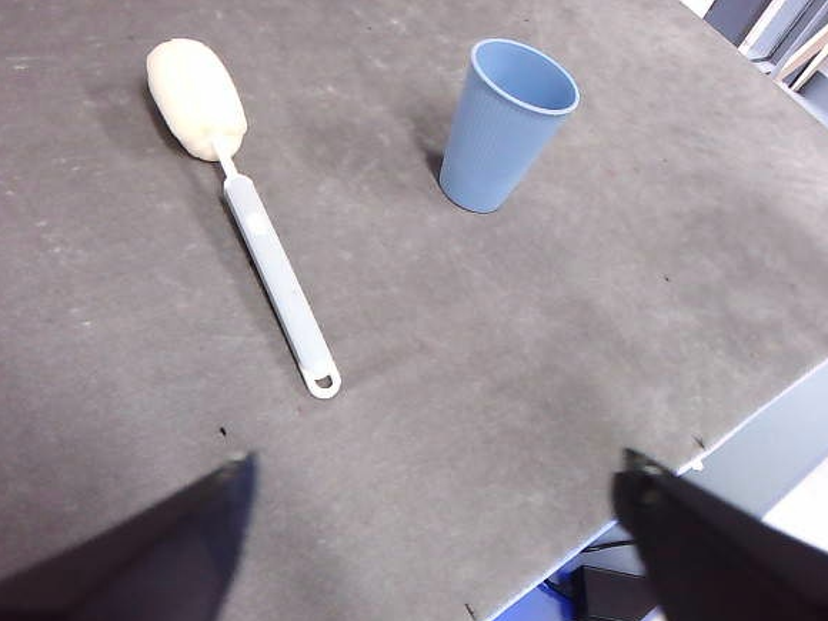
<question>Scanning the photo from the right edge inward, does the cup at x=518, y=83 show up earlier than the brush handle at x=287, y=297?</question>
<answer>yes</answer>
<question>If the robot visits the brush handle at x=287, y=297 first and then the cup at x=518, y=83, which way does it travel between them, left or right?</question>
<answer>right</answer>
